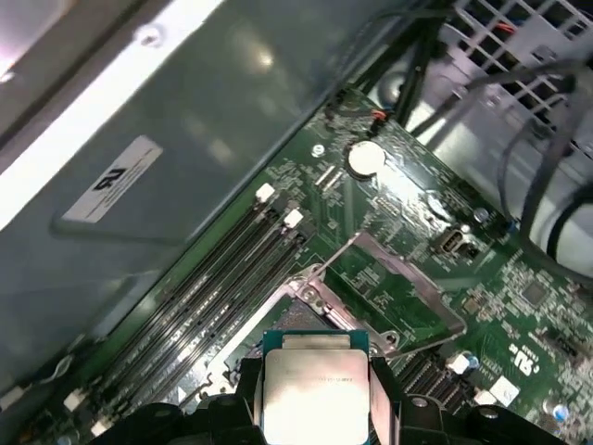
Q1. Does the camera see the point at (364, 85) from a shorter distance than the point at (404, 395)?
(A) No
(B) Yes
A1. (A)

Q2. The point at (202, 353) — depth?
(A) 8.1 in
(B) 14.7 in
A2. (A)

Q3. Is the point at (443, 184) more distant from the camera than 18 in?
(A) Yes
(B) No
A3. (B)

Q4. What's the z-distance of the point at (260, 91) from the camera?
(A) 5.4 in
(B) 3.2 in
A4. (A)

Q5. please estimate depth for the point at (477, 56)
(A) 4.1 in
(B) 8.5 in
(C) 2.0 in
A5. (B)

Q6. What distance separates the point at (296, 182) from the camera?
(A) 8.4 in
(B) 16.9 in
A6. (A)

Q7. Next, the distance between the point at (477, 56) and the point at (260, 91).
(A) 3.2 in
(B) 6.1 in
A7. (B)

